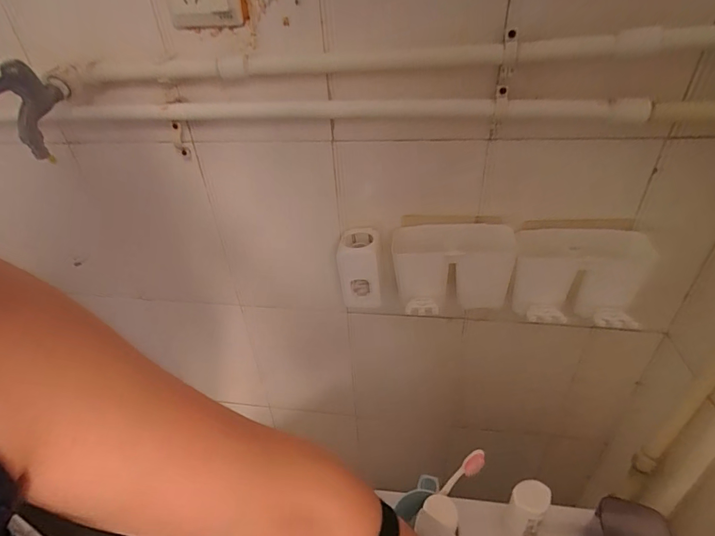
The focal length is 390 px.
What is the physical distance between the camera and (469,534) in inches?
19.87

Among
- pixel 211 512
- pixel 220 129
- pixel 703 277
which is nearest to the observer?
pixel 211 512

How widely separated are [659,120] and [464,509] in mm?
513

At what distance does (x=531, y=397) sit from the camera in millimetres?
759

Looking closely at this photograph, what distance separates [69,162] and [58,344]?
0.553 metres

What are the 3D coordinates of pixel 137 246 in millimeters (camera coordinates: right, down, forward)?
(-374, -36, 671)

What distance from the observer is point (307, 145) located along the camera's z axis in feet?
1.688

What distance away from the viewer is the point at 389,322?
0.686m

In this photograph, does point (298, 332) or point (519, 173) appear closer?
point (519, 173)

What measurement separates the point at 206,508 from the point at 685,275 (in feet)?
2.155

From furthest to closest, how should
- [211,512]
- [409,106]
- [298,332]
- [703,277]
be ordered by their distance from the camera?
[298,332], [703,277], [409,106], [211,512]

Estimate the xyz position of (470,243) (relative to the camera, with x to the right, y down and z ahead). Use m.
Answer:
(0.146, -0.032, 0.511)

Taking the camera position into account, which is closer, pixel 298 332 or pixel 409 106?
pixel 409 106

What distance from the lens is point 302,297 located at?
696 millimetres

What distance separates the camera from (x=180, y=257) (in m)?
0.676

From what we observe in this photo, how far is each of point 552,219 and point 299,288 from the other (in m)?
0.410

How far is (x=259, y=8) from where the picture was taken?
0.463 metres

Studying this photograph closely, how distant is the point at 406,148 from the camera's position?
1.669ft

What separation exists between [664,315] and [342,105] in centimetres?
56.3

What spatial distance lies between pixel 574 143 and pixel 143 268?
0.686m

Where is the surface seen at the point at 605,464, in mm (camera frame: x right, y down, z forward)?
(490, 387, 777)

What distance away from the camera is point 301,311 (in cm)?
70.6

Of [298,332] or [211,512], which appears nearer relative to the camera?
[211,512]
